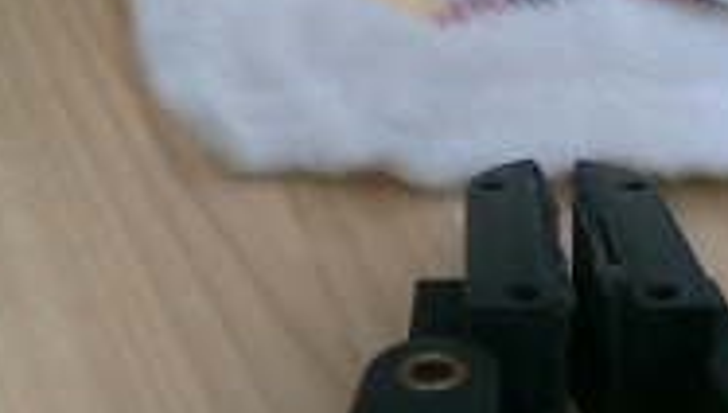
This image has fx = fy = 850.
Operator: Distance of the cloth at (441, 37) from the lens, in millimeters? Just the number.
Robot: 121
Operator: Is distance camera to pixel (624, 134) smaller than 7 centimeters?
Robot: no
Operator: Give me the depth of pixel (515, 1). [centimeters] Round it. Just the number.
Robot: 12
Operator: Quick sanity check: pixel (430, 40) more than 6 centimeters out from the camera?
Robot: yes
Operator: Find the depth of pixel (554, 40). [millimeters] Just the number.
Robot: 120
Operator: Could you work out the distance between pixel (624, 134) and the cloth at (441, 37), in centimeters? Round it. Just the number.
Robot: 3
